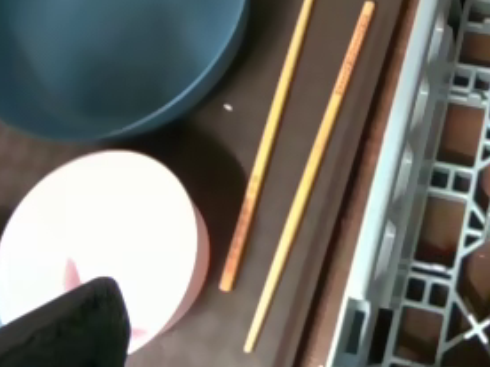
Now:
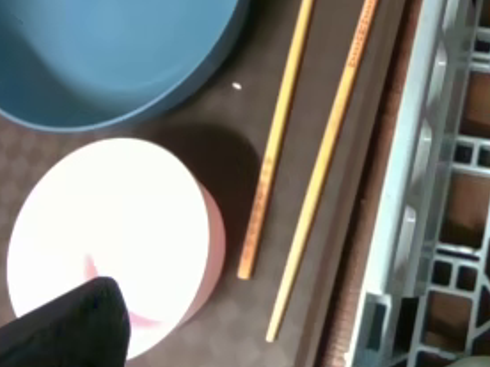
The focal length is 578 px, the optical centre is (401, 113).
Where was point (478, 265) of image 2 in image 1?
[450, 282]
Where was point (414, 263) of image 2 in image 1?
[391, 277]
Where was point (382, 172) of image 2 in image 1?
[363, 193]
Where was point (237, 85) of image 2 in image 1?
[228, 107]
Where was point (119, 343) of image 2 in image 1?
on the gripper
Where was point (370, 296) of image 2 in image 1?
[351, 302]
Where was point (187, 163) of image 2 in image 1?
[180, 178]
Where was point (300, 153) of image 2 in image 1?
[286, 173]
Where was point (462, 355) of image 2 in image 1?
out of view
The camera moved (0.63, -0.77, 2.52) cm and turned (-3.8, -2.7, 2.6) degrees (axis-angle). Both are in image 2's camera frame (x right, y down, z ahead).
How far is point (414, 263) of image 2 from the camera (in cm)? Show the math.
Match in image 1: (391, 277)
Lens distortion: small
Corrected for the turn = (391, 277) rotated by (3.8, 2.7, -2.6) degrees = (425, 236)
Shift in y = 236 − 263 = -27 px
Pixels from centre = 236 − 113 = 123 px
Depth = (focal length × move down − pixels from centre × move ahead) ÷ shift = (578 × (-0.77) − 123 × 2.52) ÷ (-27) = (-445.06 − 309.96) ÷ (-27) = -755.02 ÷ (-27) = 28.0 cm
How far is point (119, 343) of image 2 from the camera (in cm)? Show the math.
Match in image 1: it moves with the camera, so can't triangulate
Depth ≈ 9.3 cm
